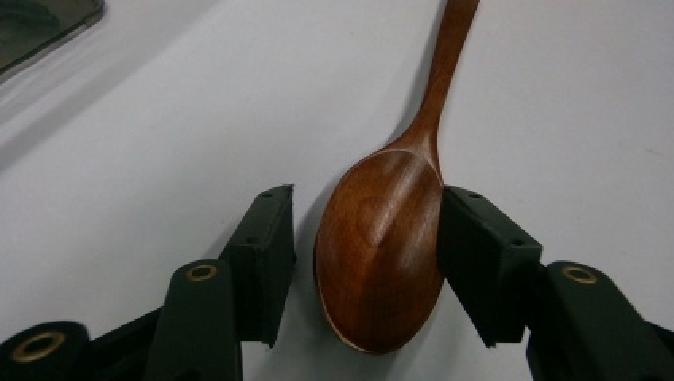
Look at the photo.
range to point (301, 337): 4.0 inches
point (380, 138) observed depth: 5.3 inches
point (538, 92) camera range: 6.1 inches
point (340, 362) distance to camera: 3.8 inches
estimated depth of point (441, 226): 3.7 inches
